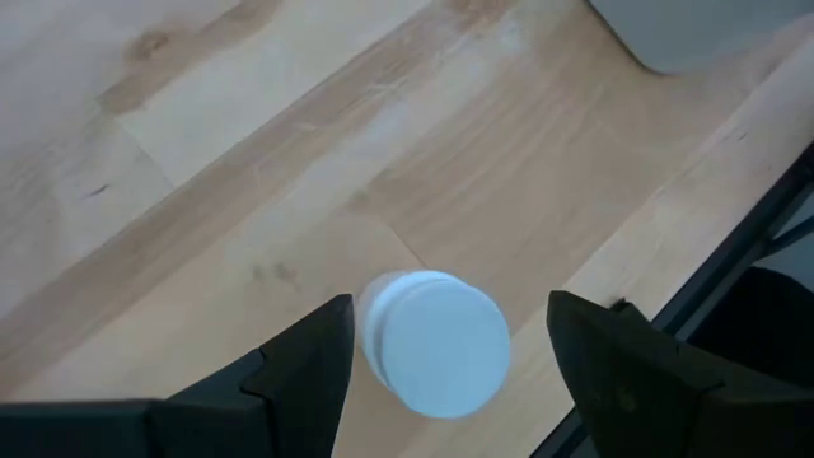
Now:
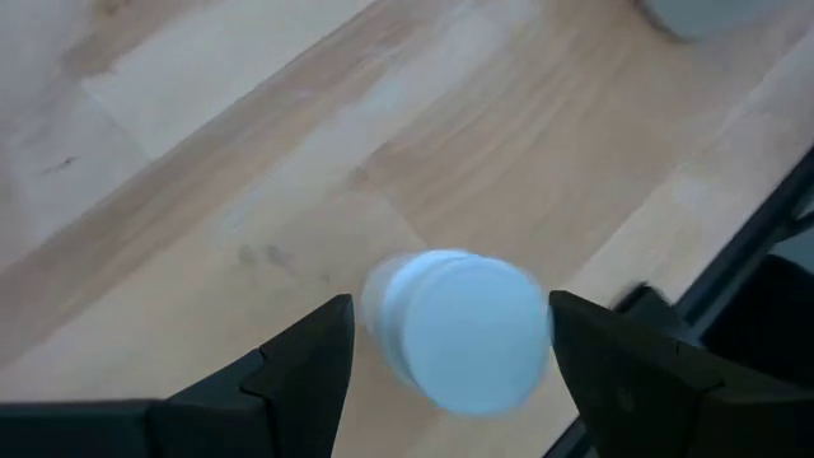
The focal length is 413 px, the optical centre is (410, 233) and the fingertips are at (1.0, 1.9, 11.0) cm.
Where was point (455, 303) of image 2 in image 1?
[434, 316]
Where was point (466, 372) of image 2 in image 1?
[442, 375]
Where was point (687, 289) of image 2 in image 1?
[665, 305]
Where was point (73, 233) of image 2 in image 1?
[106, 251]
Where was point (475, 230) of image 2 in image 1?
[465, 248]
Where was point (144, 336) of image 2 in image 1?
[163, 345]
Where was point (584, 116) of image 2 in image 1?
[570, 142]
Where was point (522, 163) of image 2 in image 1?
[511, 185]
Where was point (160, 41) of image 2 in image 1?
[186, 81]
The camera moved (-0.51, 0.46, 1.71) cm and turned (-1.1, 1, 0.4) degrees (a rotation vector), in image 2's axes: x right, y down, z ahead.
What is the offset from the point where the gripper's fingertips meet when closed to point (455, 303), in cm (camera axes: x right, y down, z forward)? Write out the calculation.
Same point in image 1: (434, 316)
Lens distortion: small
Without the rotation = (434, 316) rotated by (1.1, -1, -0.4) degrees = (427, 308)
Shift in x = 427 - 455 = -28 px
Pixels from centre = 427 - 410 = 17 px
Depth = (focal length × move right - pixels from centre × move ahead) / shift = (413 × (-0.51) - 17 × 1.71) / (-28) = (-210.63 - 29.07) / (-28) = -239.7 / (-28) = 8.6 cm
Right of the camera = (x - centre x) × depth / focal length = (455 - 410) × 8.6 / 413 = 0.9 cm
Down from the camera = (y - centre y) × depth / focal length = (303 - 233) × 8.6 / 413 = 1.5 cm
From the fingertips = (right, down, depth) - fingertips = (0.9, 1.5, 8.6) - (1.0, 1.9, 11.0) = (-0.1, -0.4, -2.4) cm
Between the fingers? maybe
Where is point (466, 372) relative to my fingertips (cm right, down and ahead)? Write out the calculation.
Same point in image 1: (442, 375)
Lens distortion: small
Without the rotation = (442, 375) rotated by (1.1, -1, -0.4) degrees = (436, 366)
Shift in x = 436 - 466 = -30 px
Pixels from centre = 436 - 410 = 26 px
Depth = (focal length × move right - pixels from centre × move ahead) / shift = (413 × (-0.51) - 26 × 1.71) / (-30) = (-210.63 - 44.46) / (-30) = -255.09 / (-30) = 8.5 cm
Right of the camera = (x - centre x) × depth / focal length = (466 - 410) × 8.5 / 413 = 1.2 cm
Down from the camera = (y - centre y) × depth / focal length = (372 - 233) × 8.5 / 413 = 2.9 cm
From the fingertips = (right, down, depth) - fingertips = (1.2, 2.9, 8.5) - (1.0, 1.9, 11.0) = (0.2, 1.0, -2.5) cm
Between the fingers? maybe
